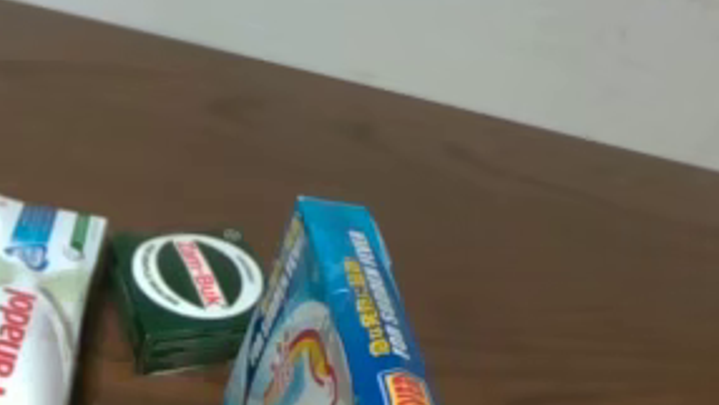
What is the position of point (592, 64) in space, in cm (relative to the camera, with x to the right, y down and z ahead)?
(17.6, -10.5, 62.3)

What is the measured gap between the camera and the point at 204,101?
53.1 cm

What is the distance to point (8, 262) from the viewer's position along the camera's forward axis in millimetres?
308

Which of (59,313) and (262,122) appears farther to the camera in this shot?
(262,122)

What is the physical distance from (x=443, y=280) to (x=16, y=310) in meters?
0.227

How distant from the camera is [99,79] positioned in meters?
0.517

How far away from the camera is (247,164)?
0.480m

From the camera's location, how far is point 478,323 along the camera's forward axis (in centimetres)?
41.6

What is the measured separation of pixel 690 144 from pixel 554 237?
223mm

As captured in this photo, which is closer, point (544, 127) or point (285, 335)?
point (285, 335)

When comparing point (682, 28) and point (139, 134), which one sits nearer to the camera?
point (139, 134)

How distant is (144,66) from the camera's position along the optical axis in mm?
549

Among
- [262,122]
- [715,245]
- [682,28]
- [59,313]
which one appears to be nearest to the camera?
[59,313]

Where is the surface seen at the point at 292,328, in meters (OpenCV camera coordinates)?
(-0.021, 0.040, 0.261)

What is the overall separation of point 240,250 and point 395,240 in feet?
0.382

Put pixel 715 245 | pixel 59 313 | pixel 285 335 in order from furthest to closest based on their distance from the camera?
pixel 715 245
pixel 59 313
pixel 285 335

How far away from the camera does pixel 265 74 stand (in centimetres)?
59.1

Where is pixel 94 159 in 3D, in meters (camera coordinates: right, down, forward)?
(-0.145, -0.023, 0.440)

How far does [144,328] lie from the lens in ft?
1.027

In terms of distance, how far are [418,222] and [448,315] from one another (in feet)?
0.260

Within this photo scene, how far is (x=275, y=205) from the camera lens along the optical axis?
17.80 inches

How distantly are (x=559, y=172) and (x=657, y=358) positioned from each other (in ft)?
0.627

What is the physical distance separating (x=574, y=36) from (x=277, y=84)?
0.735ft
